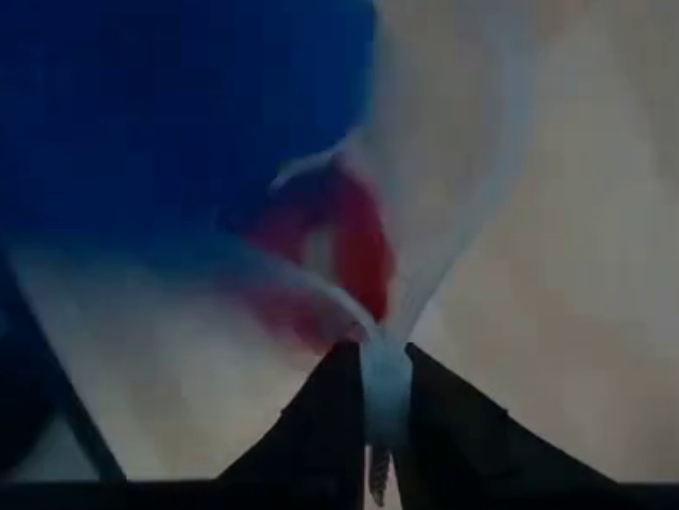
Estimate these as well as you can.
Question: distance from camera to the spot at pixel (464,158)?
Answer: 29.7 cm

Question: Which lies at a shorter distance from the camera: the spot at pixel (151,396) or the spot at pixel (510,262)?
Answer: The spot at pixel (510,262)

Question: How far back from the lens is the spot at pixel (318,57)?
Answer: 29.7 cm

